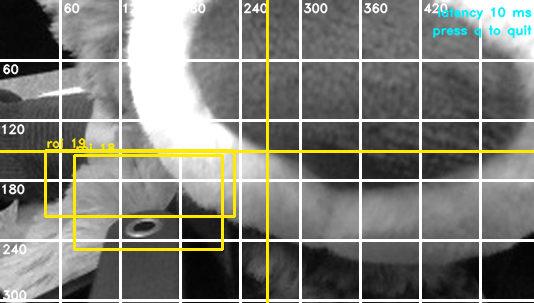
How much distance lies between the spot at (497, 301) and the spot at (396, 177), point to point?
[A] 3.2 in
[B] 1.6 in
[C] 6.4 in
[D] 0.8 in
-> [B] 1.6 in
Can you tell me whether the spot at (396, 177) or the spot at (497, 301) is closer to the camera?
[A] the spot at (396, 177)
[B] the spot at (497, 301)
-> [A] the spot at (396, 177)
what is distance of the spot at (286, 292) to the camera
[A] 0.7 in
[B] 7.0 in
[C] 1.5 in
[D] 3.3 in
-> [D] 3.3 in
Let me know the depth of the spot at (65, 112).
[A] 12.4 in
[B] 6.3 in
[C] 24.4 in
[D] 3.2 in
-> [A] 12.4 in
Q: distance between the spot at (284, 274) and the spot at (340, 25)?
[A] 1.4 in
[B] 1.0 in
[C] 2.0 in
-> [C] 2.0 in
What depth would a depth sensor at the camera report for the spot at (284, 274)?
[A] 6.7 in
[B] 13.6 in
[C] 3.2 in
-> [C] 3.2 in
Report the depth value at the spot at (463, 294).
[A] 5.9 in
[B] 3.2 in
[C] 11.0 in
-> [B] 3.2 in
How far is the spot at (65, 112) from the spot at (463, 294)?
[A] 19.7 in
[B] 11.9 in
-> [B] 11.9 in
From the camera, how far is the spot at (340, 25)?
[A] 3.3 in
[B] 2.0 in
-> [B] 2.0 in
